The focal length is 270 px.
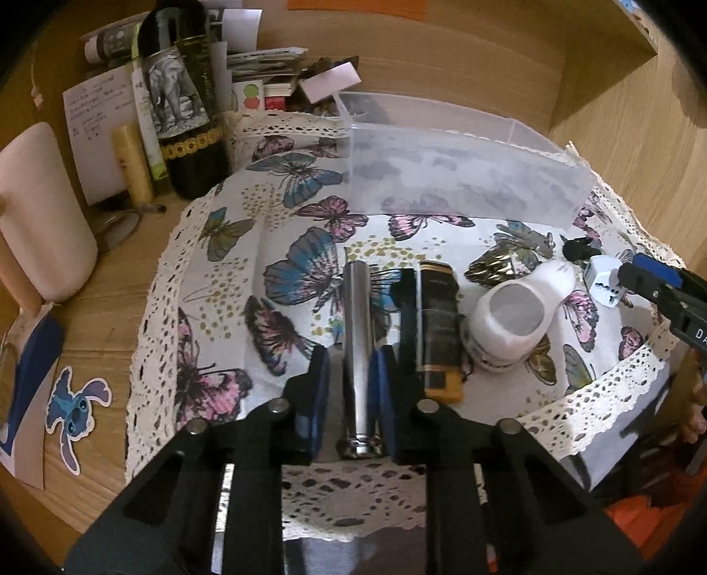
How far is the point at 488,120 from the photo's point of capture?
280 mm

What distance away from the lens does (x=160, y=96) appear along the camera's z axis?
5.61 inches

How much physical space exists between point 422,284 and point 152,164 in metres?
0.299

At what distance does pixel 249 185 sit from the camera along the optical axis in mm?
224

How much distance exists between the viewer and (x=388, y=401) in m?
0.083

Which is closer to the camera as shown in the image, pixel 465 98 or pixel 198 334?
pixel 198 334

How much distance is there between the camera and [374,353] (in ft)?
0.393

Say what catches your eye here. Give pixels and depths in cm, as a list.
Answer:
- metal tube [360, 335]: 12.5 cm
- butterfly cloth [230, 283]: 14.4 cm

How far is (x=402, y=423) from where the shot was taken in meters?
0.072

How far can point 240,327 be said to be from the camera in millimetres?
124

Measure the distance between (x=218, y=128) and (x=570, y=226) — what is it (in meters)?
0.388

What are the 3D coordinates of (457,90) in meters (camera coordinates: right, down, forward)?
(0.175, -0.329, 0.346)

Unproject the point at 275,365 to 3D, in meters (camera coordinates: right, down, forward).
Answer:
(-0.036, 0.036, 0.117)

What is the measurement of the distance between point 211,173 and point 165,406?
0.215 meters

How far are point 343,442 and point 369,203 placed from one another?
161 mm

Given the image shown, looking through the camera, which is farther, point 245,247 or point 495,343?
point 245,247

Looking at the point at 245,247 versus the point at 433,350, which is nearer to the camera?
the point at 433,350

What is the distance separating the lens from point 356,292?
0.140 m
